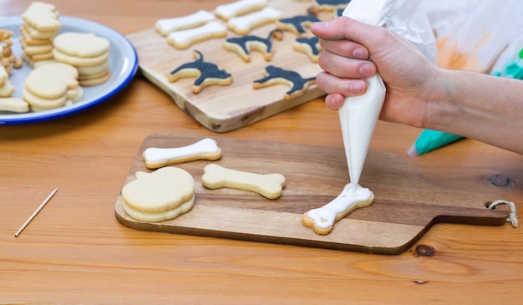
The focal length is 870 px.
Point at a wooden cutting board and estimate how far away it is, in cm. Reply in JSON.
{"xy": [316, 190], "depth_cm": 86.0}
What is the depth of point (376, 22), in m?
0.83
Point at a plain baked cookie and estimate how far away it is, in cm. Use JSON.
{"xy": [243, 180], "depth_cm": 85.2}
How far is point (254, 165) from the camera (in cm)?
89.1
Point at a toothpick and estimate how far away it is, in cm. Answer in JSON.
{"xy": [36, 212], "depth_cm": 83.2}
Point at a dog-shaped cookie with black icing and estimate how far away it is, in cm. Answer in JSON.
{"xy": [201, 73], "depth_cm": 101.9}
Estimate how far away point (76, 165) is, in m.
0.90
